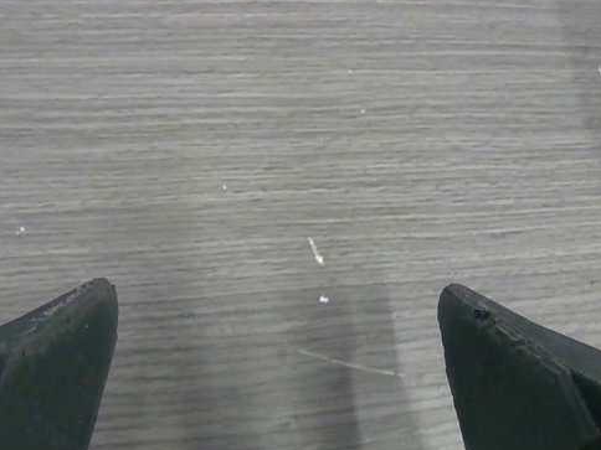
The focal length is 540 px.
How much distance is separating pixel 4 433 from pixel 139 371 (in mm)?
81

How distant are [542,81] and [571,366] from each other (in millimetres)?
183

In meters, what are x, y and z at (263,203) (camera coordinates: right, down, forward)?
(-0.013, -0.008, 0.195)

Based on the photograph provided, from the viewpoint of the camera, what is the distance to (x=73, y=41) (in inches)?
8.19

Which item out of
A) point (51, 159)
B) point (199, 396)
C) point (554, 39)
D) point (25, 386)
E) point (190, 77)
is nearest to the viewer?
point (25, 386)

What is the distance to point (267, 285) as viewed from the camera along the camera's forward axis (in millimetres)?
184

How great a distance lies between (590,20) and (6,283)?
0.27 meters

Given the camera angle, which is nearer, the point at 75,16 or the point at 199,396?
the point at 199,396

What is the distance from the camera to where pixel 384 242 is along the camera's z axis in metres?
0.20

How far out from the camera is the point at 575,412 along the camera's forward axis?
81 mm

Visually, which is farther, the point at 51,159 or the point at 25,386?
the point at 51,159

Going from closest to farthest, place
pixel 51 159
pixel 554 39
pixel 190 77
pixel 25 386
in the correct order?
pixel 25 386, pixel 51 159, pixel 190 77, pixel 554 39

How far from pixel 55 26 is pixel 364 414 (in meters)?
0.19

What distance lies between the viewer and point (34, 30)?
20.7 centimetres

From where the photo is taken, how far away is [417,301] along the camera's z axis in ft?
0.62

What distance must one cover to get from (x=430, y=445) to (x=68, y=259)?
0.13 metres

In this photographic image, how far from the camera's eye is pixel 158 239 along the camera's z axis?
0.18m

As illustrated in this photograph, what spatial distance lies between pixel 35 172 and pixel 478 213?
164 mm

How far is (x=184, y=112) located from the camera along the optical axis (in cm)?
20.4

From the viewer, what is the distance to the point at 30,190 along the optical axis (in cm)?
18.3

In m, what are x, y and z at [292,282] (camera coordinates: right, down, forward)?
(-0.003, 0.020, 0.186)

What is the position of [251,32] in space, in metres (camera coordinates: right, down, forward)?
(-0.020, -0.080, 0.223)

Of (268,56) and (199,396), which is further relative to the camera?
(268,56)
